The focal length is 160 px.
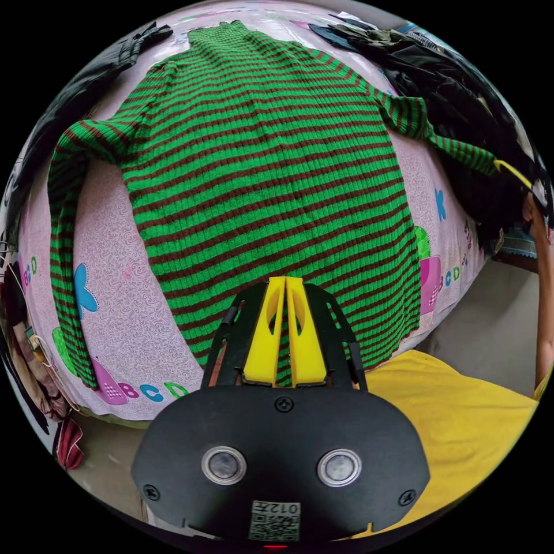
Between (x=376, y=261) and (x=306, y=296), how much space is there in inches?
5.07

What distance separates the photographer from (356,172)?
0.490 feet

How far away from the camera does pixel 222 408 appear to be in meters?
0.04

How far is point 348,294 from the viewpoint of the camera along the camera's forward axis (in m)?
0.18

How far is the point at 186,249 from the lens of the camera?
0.14 metres

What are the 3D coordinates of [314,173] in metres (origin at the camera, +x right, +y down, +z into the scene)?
(0.036, -0.112, 0.145)

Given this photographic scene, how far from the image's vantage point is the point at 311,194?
151 millimetres

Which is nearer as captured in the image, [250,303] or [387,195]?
[250,303]

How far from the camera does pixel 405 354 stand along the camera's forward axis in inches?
9.72

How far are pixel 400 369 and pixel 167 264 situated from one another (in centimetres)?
37.4

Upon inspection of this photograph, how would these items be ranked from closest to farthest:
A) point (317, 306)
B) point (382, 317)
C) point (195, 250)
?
point (317, 306) → point (195, 250) → point (382, 317)

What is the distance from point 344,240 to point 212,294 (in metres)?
0.15

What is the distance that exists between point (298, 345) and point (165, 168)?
191mm

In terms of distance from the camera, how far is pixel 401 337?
24.0cm

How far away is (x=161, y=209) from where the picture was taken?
122 millimetres

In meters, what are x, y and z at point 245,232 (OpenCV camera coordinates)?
(-0.032, -0.046, 0.145)

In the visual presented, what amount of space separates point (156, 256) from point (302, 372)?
0.16m

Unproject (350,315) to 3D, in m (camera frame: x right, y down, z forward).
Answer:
(0.089, 0.043, 0.193)

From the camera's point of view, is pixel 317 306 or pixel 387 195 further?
pixel 387 195

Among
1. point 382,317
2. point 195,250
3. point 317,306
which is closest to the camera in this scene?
point 317,306

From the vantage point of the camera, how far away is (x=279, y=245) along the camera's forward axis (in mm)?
154

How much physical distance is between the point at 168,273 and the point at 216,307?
5.9 cm

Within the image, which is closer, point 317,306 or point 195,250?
point 317,306
